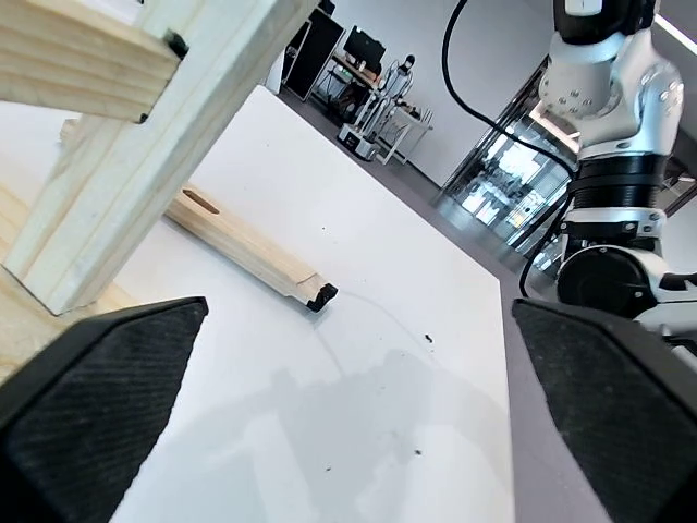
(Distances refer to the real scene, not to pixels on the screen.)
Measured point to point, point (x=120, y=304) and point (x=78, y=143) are 0.08 m apart.
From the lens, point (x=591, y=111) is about 0.26 m away.
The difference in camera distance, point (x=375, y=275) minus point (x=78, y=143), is 0.29 m.
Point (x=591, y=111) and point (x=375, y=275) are 0.25 m apart.
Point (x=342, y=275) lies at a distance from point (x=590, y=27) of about 0.27 m.
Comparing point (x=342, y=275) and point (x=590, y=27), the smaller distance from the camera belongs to point (x=590, y=27).
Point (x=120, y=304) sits 0.17 m from the camera.
